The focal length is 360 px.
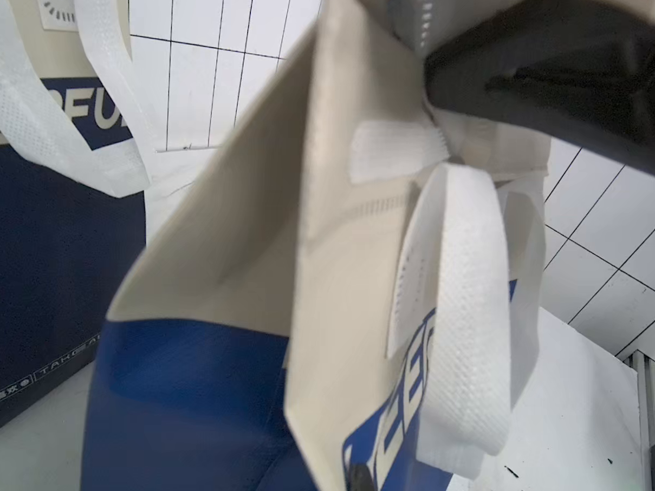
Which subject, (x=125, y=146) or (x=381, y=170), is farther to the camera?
(x=125, y=146)

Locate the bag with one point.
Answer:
[225,263]

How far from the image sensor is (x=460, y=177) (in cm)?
11.0

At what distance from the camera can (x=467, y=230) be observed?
0.10 m

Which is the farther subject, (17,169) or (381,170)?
(17,169)

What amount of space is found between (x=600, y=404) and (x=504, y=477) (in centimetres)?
21.3

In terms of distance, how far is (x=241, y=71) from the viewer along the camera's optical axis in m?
0.65

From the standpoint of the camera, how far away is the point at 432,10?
0.08 meters

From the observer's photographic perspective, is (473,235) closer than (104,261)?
Yes

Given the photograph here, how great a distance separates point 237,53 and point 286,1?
0.391ft

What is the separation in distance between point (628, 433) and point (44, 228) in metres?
0.57

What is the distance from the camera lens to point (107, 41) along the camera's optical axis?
0.18 m

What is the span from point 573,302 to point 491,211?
0.61 m

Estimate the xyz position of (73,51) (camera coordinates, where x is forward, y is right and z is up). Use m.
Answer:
(0.174, -0.114, 0.081)

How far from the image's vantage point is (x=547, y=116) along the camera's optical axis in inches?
4.02

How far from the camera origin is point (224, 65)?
0.62m

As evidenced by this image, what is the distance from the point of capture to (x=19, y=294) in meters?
0.19

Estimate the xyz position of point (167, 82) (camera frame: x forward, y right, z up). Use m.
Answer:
(0.562, -0.235, 0.222)
